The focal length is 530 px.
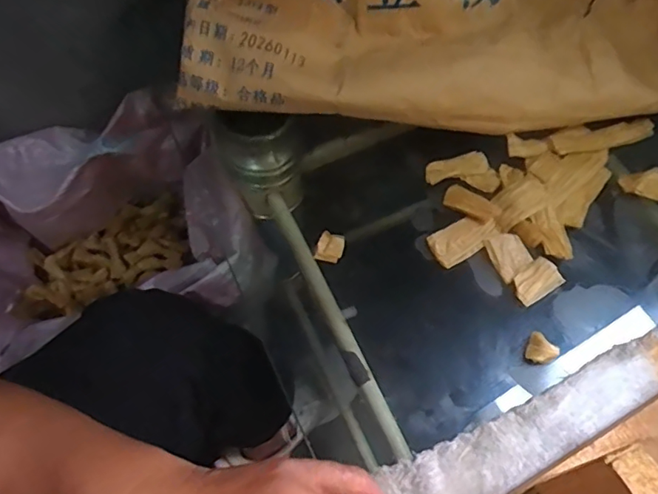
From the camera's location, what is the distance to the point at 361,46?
18.01 inches

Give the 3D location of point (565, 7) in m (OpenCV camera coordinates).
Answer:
(0.197, -0.198, 0.442)

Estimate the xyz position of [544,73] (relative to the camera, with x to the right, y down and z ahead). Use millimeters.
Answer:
(168, -135, 415)

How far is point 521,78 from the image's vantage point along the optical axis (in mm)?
408

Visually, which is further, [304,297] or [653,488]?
[304,297]

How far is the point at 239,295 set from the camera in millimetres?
570

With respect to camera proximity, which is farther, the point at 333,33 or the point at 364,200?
the point at 364,200

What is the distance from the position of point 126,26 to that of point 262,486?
1.670 feet

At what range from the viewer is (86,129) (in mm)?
643

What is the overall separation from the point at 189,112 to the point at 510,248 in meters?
0.415

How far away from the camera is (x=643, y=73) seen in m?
0.438

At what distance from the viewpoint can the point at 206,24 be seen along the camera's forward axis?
0.428m

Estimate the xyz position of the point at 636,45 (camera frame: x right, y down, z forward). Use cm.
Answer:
(25.5, -16.7, 44.1)

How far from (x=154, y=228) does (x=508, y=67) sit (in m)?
0.471

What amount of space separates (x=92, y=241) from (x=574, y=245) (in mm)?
550

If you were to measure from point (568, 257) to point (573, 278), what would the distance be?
16 millimetres

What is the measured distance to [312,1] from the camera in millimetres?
464

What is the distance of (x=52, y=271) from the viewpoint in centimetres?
63.2

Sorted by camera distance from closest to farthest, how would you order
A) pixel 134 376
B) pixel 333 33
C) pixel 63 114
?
pixel 134 376 → pixel 333 33 → pixel 63 114

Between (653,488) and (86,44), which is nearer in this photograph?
(653,488)

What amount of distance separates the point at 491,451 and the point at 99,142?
491 mm

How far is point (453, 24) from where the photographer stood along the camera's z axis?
0.455 metres

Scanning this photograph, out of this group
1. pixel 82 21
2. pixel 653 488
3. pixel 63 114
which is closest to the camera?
pixel 653 488
